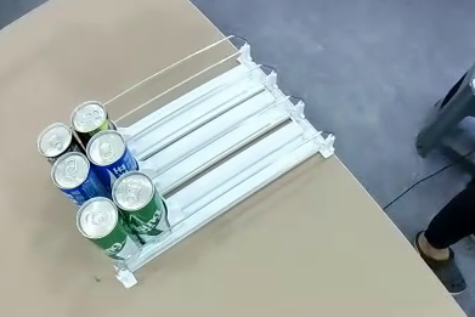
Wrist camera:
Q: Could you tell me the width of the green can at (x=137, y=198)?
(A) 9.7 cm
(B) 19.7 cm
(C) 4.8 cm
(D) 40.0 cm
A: C
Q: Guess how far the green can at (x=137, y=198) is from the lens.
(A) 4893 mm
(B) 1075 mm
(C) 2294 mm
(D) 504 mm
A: D
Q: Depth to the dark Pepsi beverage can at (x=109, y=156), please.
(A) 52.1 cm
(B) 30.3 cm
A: A
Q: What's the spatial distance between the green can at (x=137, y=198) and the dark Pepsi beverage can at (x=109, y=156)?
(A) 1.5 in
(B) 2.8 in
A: B
